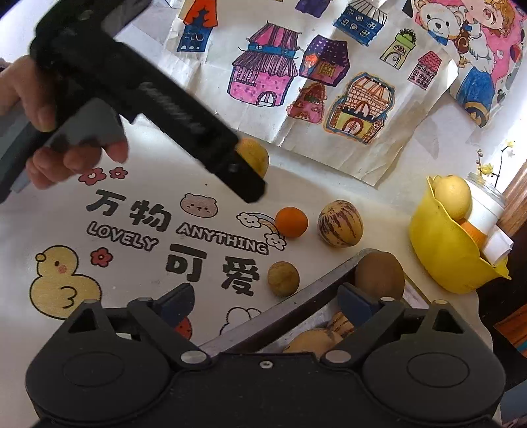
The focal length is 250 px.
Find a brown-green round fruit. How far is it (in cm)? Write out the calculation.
Location: (282, 275)
Edge pixels: (283, 261), (283, 297)
Size in pixels = 297 - 261 = 36 px
Real size ≈ 2.9 cm
Distance from the camera = focal length × real size / size in pixels = 250 × 2.9 / 36 = 20.1 cm
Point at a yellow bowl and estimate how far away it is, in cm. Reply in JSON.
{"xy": [443, 247], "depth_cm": 26.3}
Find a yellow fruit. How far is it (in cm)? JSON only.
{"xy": [453, 191], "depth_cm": 23.9}
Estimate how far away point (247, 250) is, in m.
0.225
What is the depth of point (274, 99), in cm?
28.1
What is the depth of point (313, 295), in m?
0.198
